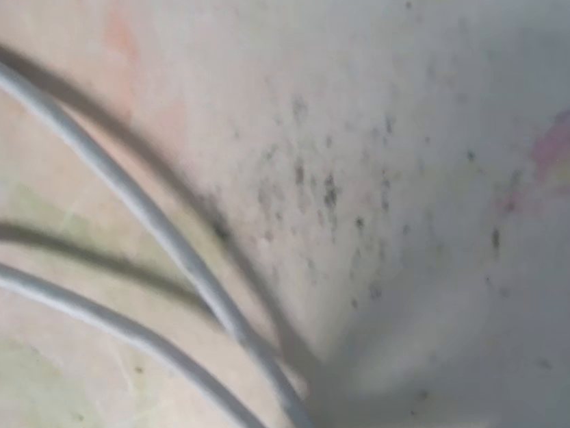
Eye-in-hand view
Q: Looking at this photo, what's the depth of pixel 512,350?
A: Seen from the camera, pixel 512,350 lies at a depth of 77 millimeters.
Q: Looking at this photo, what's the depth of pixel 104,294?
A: Seen from the camera, pixel 104,294 lies at a depth of 107 millimeters.
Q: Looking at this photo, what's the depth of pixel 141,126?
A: Seen from the camera, pixel 141,126 lies at a depth of 90 millimeters.
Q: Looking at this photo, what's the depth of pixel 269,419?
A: Seen from the camera, pixel 269,419 lies at a depth of 101 millimeters.
